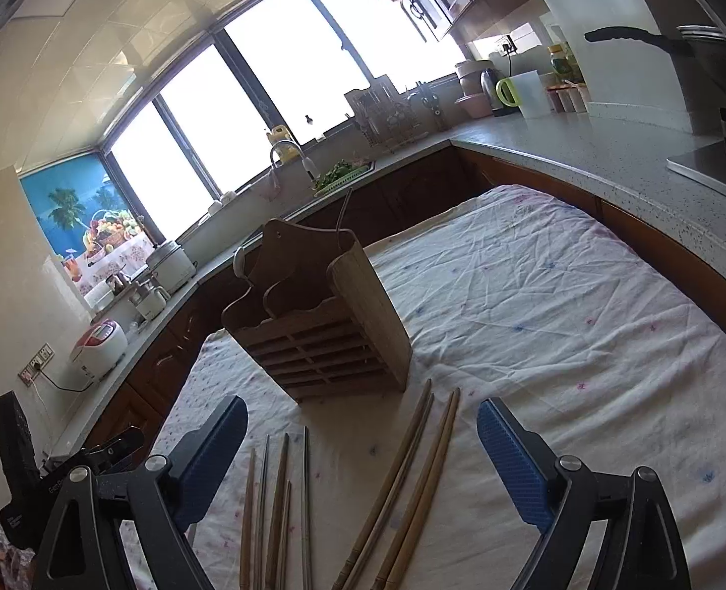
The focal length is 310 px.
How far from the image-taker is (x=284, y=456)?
0.281 meters

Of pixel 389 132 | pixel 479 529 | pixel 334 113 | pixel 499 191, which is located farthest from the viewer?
pixel 334 113

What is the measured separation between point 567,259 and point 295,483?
373 mm

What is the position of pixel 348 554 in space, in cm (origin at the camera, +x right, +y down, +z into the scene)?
(-1.0, 18.7, 16.7)

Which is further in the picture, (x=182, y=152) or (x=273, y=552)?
(x=182, y=152)

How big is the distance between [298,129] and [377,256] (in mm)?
1626

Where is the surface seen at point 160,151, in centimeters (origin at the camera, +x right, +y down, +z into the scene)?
(-153.4, -112.3, 182.0)

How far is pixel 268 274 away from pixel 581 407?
1.033 ft

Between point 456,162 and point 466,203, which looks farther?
point 456,162

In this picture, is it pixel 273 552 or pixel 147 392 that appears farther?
pixel 147 392

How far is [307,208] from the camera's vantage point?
1313 mm

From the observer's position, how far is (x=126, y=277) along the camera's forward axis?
1619mm

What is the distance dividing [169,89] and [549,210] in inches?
99.32

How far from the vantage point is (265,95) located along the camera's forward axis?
1.663m

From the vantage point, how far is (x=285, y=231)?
0.960 feet

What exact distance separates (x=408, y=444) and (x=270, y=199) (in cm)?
185.4

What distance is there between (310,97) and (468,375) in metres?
1.991

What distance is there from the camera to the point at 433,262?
0.456 meters

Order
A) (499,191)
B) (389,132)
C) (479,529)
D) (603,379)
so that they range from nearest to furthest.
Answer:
(479,529) → (603,379) → (499,191) → (389,132)

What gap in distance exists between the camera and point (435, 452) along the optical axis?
0.211 m

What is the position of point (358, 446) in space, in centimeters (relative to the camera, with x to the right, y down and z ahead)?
(-0.4, 13.5, 25.5)

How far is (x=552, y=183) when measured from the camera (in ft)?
1.499

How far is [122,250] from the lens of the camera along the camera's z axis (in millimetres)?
1767
